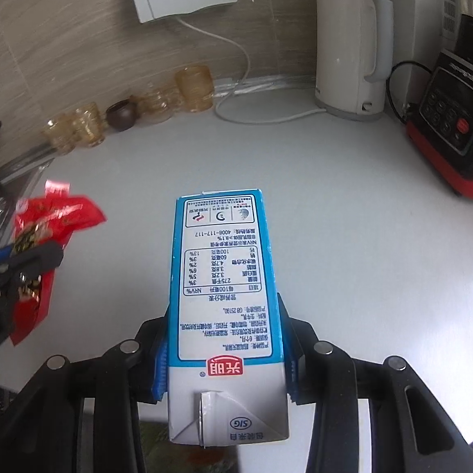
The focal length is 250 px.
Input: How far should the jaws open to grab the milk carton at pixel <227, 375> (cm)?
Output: About 3.9 centimeters.
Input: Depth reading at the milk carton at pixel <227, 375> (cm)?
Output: About 7.3 centimeters.
